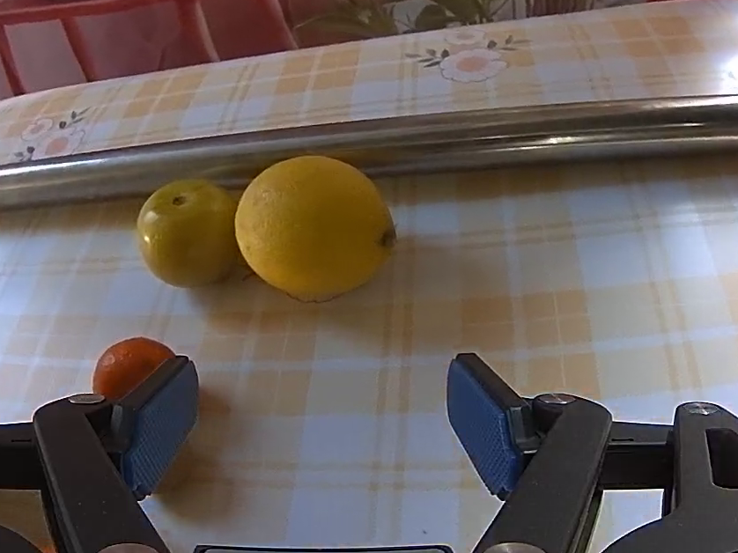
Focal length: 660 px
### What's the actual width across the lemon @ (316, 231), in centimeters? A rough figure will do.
Approximately 6 centimeters.

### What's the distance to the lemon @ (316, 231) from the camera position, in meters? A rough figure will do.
Approximately 0.24 meters.

